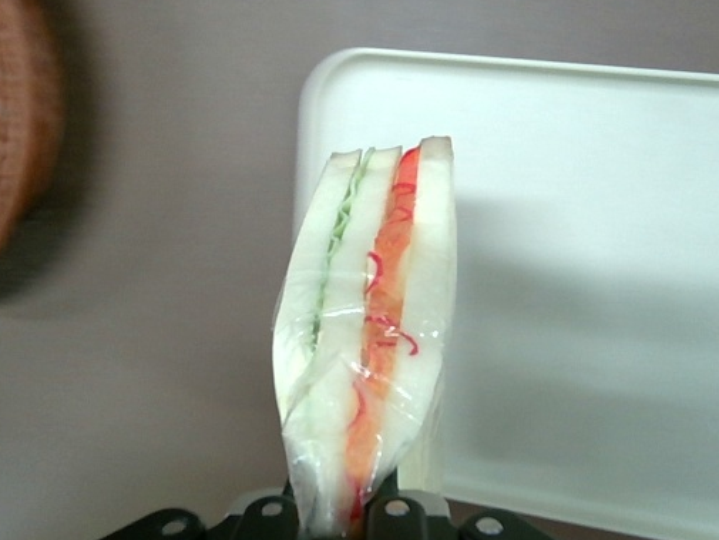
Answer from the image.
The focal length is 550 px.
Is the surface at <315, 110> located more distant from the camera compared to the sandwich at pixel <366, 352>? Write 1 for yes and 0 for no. 1
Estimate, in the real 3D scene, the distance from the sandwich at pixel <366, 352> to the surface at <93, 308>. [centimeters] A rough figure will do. The distance is about 32 centimeters.
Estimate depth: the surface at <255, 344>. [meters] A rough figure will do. Somewhere near 0.37 meters.
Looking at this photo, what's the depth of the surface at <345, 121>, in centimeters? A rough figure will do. 32 centimeters from the camera.
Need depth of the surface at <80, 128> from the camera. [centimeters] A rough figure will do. Close to 37 centimeters.
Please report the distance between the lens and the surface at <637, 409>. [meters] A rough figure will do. Estimated at 0.31 meters.
